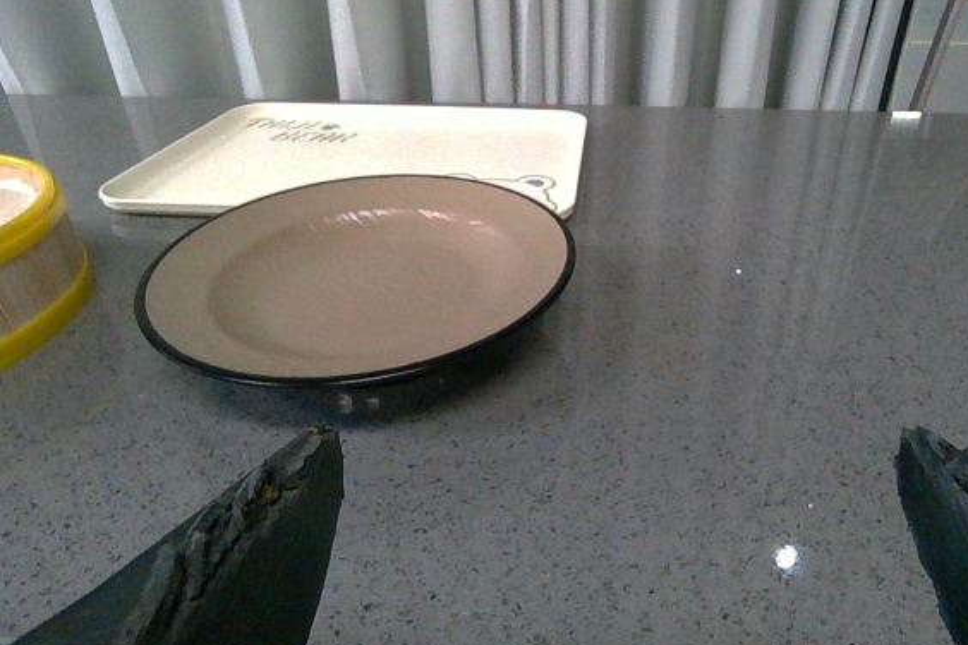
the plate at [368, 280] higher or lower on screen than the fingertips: Higher.
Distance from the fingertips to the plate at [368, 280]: 0.32 m.
